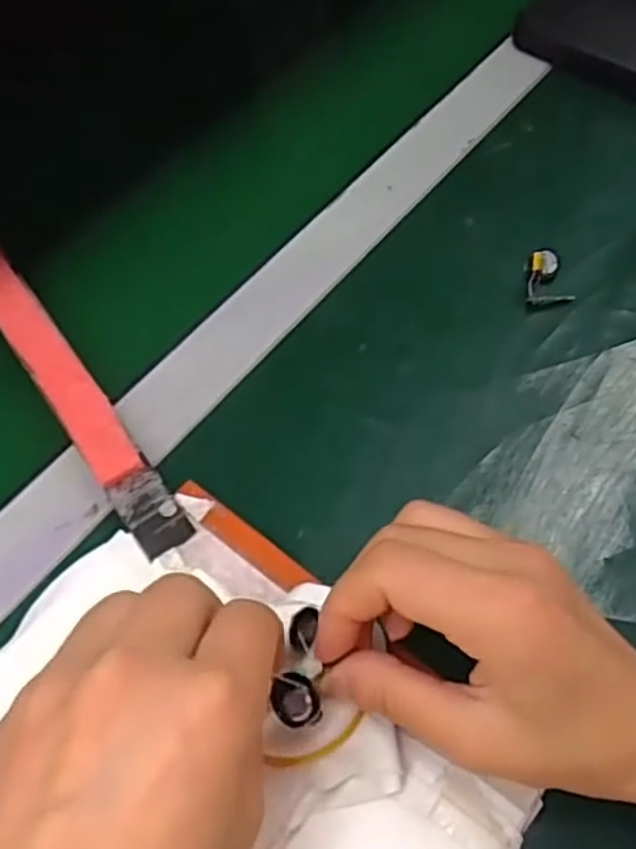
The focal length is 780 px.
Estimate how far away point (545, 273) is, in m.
0.414
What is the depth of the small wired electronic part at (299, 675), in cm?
27.4
